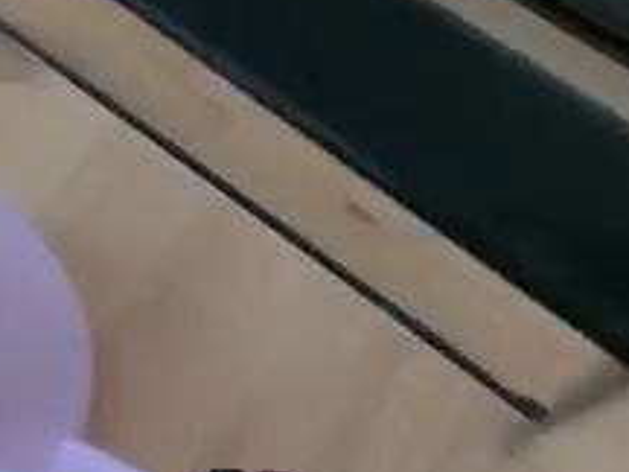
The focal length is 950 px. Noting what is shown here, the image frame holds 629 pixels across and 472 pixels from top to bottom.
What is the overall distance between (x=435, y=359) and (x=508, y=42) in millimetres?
98

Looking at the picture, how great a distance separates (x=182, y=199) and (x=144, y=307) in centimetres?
2.4

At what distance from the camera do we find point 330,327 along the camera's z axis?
0.615ft

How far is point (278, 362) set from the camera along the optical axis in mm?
187

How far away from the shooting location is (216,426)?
185mm

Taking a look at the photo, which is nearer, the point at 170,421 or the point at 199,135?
the point at 170,421

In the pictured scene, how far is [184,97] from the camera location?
25.5 centimetres

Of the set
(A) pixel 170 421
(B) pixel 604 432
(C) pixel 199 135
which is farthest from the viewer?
(C) pixel 199 135

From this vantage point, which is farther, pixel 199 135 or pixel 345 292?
pixel 199 135

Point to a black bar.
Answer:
(417, 138)

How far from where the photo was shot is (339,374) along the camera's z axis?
7.26 inches

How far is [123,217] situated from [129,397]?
3.9 cm

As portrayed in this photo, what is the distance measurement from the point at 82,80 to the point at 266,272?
4.11 inches

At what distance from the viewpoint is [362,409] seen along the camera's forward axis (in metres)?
0.182

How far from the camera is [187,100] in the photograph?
0.255m

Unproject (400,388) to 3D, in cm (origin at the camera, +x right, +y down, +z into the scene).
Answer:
(1.6, 3.0, 18.2)

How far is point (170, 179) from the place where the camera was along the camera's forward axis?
0.659 ft

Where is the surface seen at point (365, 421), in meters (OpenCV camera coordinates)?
(0.009, 0.036, 0.181)
